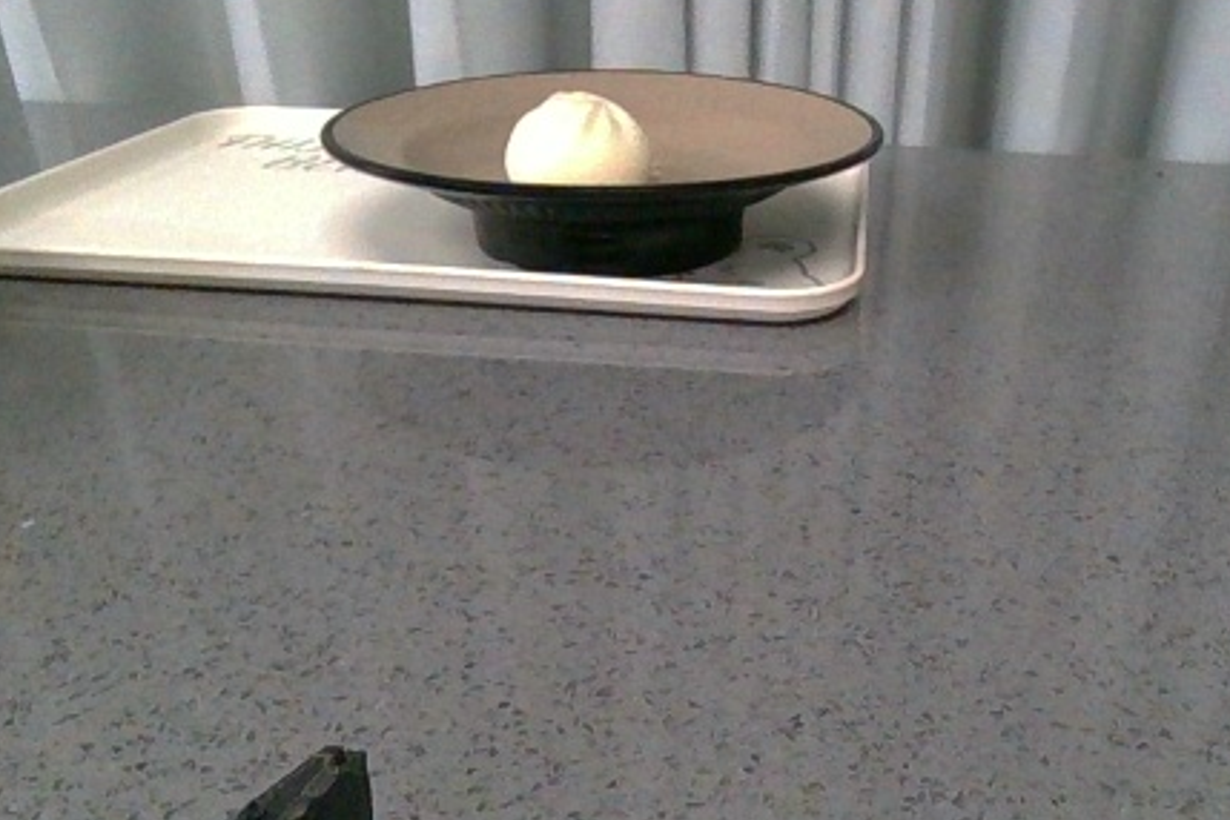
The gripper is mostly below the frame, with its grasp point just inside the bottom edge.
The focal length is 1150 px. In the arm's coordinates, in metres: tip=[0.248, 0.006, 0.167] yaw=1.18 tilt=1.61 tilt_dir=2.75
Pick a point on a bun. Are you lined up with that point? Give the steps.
Bun: pixel (571, 133)
Spot straight below the gripper: below the picture
Error right in the picture ~ -0.064 m
Error up in the picture ~ 0.374 m
Picture right, in the arm's axes = (cos(yaw), sin(yaw)) = (cos(1.18), sin(1.18)) = (0.381, 0.925)
Picture up, in the arm's axes = (-sin(yaw), cos(yaw)) = (-0.925, 0.381)
Move = error right * picture right + error up * picture up = -0.064 * (0.381, 0.925) + 0.374 * (-0.925, 0.381) = (-0.370, 0.083) m
Target = tip + move = (0.248, 0.006) + (-0.370, 0.083) = (-0.122, 0.089) m
Length of the move = sqrt((-0.370)**2 + 0.083**2) = 0.379 m
Lined up (within 0.02 m)? 0.379 >= 0.02, so no
